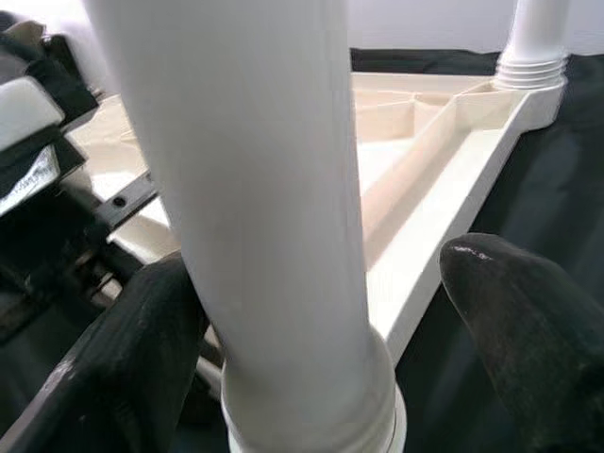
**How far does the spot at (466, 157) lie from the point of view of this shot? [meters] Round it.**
Roughly 0.32 m from the viewpoint.

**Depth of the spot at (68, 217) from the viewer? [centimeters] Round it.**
Its depth is about 14 cm.

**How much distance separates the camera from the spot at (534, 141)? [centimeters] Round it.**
It's about 36 cm away.

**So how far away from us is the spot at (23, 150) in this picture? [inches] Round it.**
The camera is 4 in from the spot at (23, 150).

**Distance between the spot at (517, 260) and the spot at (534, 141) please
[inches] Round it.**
Around 14 in, point to point.

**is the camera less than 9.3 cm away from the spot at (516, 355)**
Yep.

